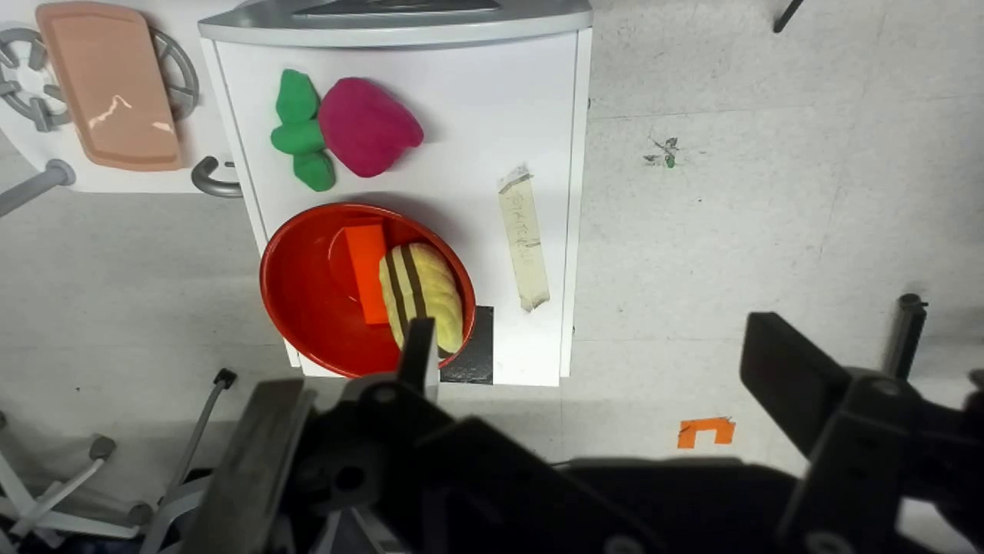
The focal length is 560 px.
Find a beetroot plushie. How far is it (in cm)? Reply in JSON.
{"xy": [370, 129], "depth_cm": 34.6}
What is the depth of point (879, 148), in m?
1.14
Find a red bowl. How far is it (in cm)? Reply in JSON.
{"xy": [309, 291], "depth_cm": 45.3}
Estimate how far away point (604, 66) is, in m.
1.10
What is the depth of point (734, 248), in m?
1.28
